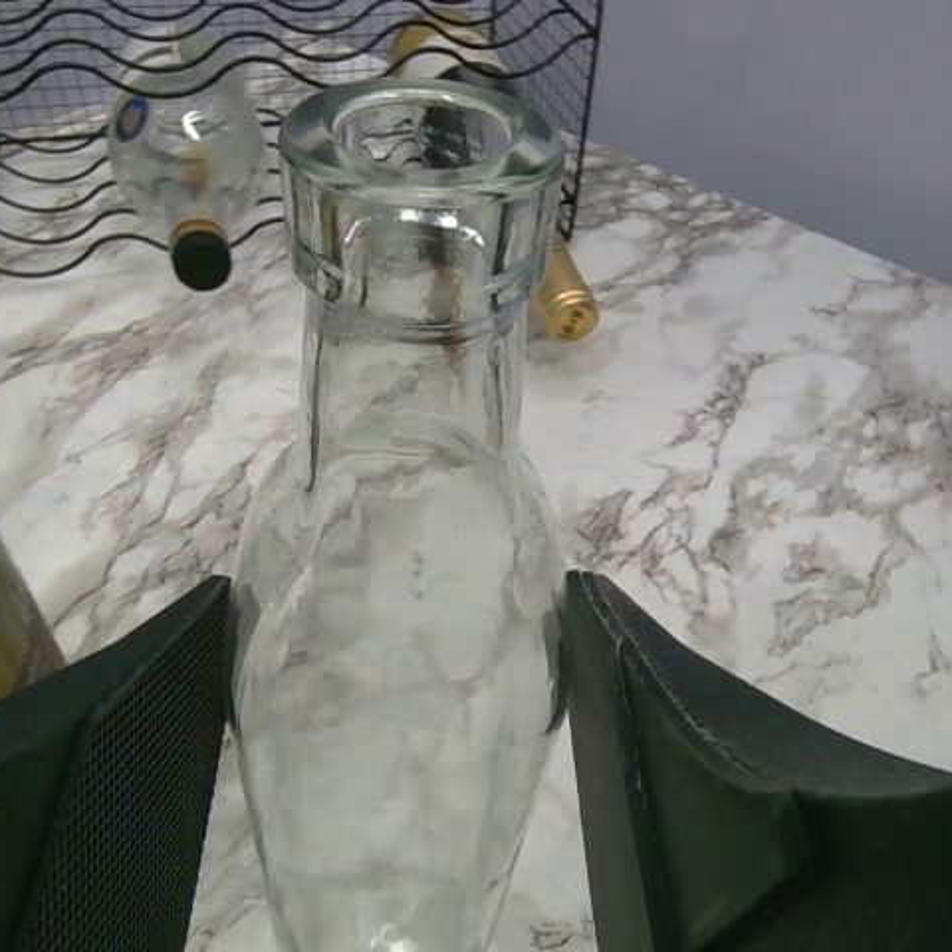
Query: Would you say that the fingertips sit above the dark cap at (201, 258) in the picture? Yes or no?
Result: No
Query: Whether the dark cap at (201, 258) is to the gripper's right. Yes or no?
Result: No
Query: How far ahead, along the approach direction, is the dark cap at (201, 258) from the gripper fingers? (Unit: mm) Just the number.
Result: 265
